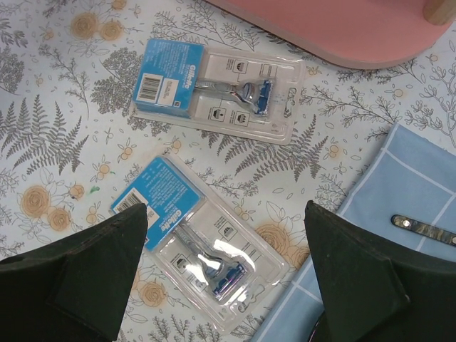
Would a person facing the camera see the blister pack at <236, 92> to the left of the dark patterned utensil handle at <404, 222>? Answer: No.
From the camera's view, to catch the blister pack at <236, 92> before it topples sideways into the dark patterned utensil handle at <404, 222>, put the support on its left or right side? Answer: Right.
